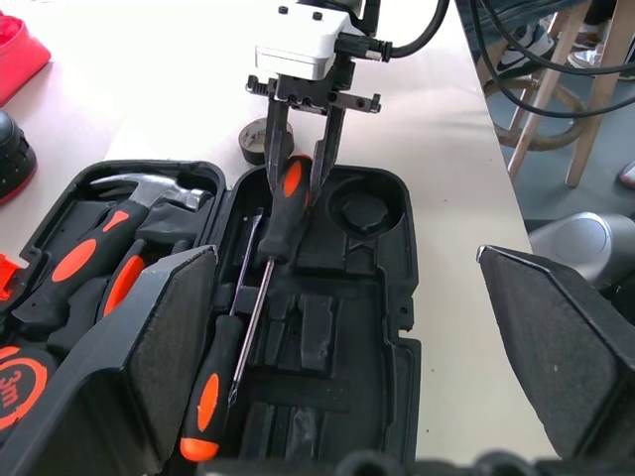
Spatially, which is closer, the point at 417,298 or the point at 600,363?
the point at 600,363

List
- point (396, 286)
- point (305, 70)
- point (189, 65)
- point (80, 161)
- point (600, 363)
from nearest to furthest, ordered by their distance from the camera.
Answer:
1. point (600, 363)
2. point (305, 70)
3. point (396, 286)
4. point (80, 161)
5. point (189, 65)

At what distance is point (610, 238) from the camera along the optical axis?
417 millimetres

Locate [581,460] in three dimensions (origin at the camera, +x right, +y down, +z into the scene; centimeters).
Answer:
(4.1, 3.5, 6.1)

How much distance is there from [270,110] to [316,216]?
83mm

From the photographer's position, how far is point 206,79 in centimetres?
41.7

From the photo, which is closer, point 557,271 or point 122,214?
point 557,271

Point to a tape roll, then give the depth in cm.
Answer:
[254,142], 34.5 cm

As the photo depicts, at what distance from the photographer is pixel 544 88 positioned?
868 millimetres

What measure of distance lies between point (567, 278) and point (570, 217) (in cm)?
45.9

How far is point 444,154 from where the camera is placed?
349mm

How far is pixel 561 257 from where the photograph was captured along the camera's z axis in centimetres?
43.6

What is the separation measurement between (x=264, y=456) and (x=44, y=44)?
1.822ft

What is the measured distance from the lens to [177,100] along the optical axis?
15.74 inches

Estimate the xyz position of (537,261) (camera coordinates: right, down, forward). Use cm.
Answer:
(4.6, 0.5, 8.2)

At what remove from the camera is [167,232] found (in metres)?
0.292

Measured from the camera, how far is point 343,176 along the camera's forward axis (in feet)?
1.013

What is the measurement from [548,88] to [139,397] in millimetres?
1033
